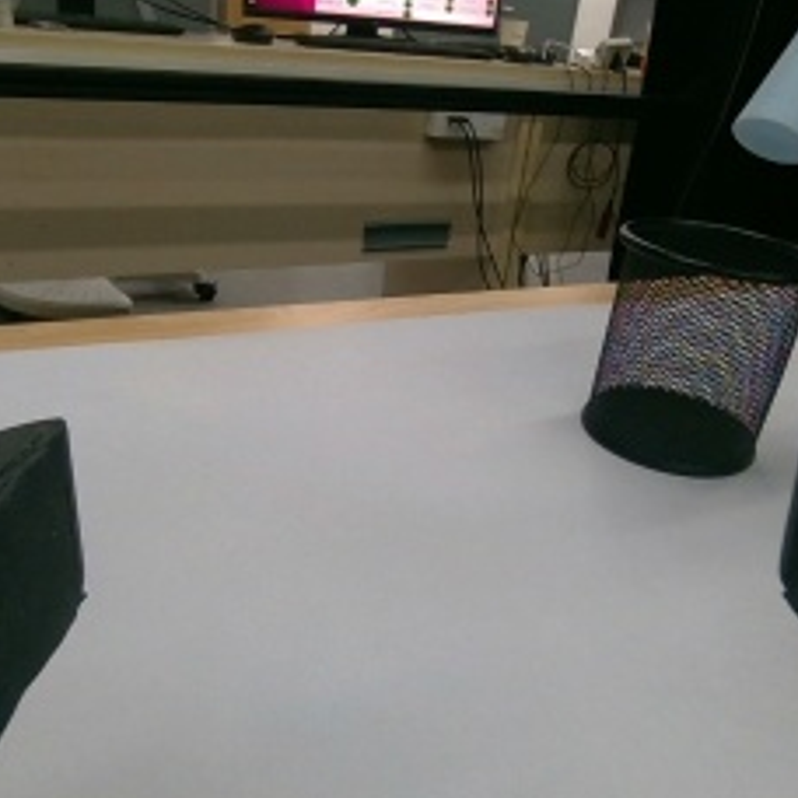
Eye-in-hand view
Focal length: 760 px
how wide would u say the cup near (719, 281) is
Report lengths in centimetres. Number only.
7.4
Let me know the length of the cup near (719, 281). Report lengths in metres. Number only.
0.122
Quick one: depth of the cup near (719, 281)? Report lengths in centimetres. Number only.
31.1
